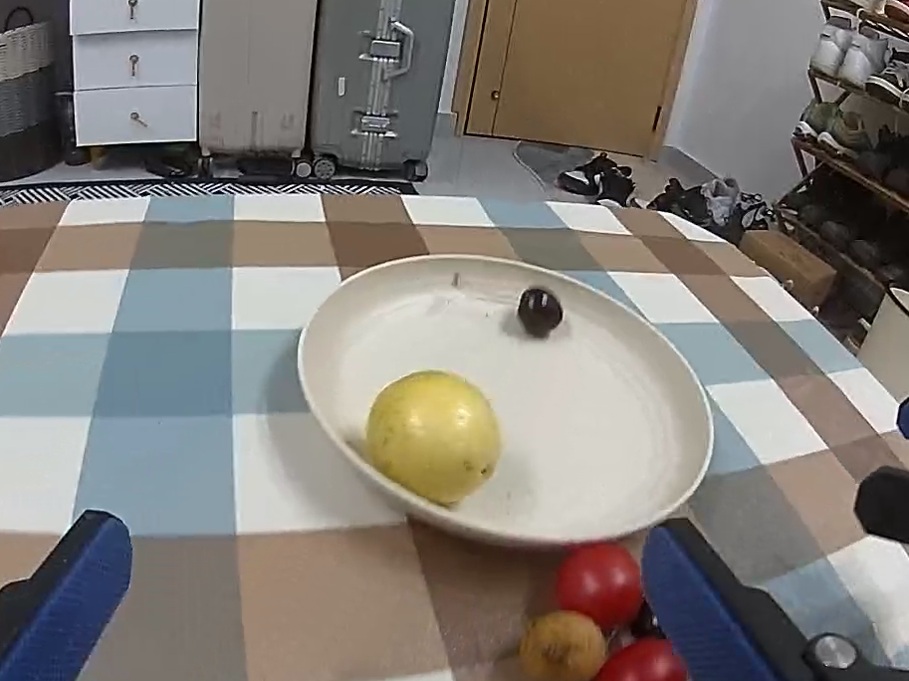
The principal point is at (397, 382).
Question: Relative to the camera, what is the 3D location of the small dark plum? Give three values in m along the axes x right, y down, z forward.
Answer: 0.087, -0.015, 0.329

